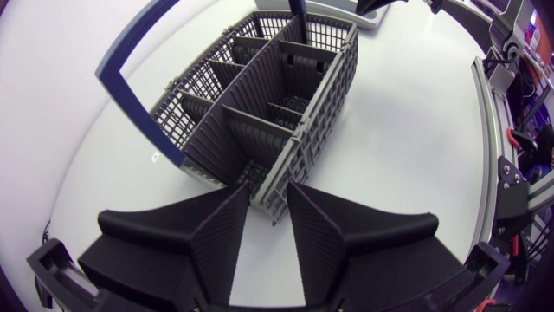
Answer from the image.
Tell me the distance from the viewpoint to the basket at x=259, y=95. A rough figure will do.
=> The depth is 21 centimeters.
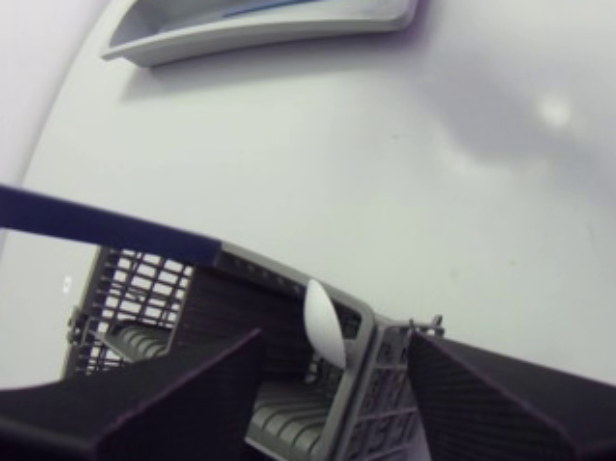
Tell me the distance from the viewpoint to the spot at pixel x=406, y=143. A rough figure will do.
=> The depth is 27 centimeters.
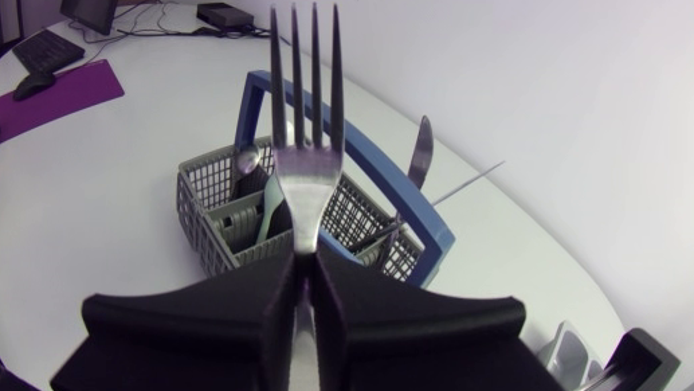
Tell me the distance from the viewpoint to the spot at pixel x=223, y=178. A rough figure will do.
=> The depth is 31 centimeters.
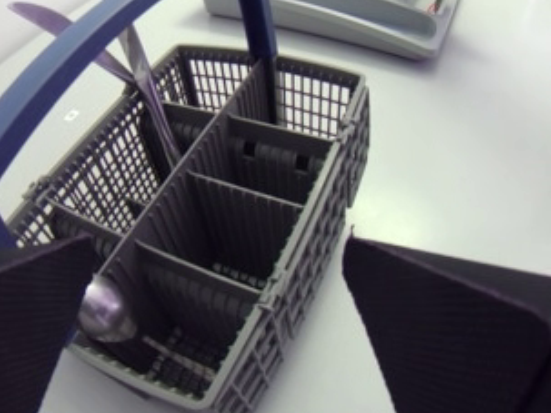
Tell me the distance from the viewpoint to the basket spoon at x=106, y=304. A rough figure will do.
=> The depth is 17 centimeters.
